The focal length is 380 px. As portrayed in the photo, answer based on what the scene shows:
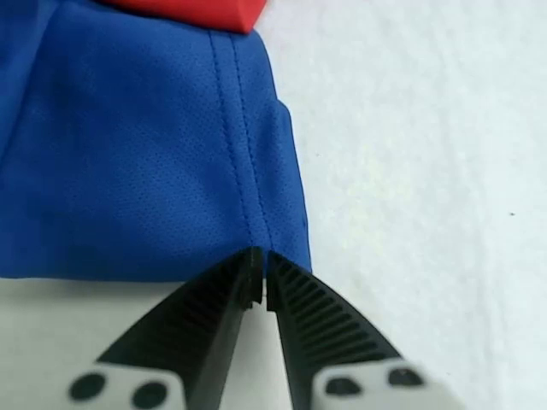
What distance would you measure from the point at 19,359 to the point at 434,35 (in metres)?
0.189

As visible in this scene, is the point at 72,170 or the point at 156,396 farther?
the point at 72,170

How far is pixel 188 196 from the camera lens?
127 millimetres

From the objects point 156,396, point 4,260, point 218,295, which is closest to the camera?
point 156,396

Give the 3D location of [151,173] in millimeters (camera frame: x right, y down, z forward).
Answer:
(-43, -10, 126)

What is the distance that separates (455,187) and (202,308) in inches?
3.71

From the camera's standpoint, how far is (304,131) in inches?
5.53

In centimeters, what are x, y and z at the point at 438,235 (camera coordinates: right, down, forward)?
(5.4, 1.0, 13.4)

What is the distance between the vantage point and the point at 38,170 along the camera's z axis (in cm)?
12.8

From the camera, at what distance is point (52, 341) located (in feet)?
0.447

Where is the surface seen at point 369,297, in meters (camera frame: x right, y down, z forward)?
(0.030, 0.032, 0.132)

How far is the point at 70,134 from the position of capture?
0.129 metres

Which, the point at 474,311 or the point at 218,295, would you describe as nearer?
the point at 218,295

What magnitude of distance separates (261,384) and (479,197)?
99 mm

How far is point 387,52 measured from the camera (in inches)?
5.59

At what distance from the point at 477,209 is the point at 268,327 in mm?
83

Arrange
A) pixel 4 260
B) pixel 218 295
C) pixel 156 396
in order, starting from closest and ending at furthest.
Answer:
1. pixel 156 396
2. pixel 218 295
3. pixel 4 260

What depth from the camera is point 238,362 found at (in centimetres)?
13.2

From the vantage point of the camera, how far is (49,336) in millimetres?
137

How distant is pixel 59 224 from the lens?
12.5cm

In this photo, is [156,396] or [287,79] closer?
[156,396]

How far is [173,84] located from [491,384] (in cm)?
14.4

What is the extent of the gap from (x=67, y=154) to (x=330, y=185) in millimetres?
89
